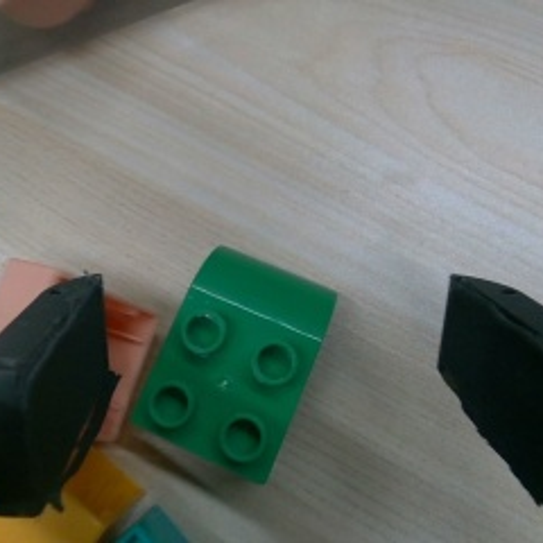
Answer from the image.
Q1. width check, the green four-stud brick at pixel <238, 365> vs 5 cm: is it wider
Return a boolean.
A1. false

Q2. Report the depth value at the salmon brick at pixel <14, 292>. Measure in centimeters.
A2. 9.9 cm

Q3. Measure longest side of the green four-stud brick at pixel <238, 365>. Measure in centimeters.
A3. 4.5 cm

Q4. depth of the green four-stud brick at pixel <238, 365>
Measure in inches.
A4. 4.2 in

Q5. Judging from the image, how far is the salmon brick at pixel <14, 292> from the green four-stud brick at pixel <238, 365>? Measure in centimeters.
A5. 4.8 cm

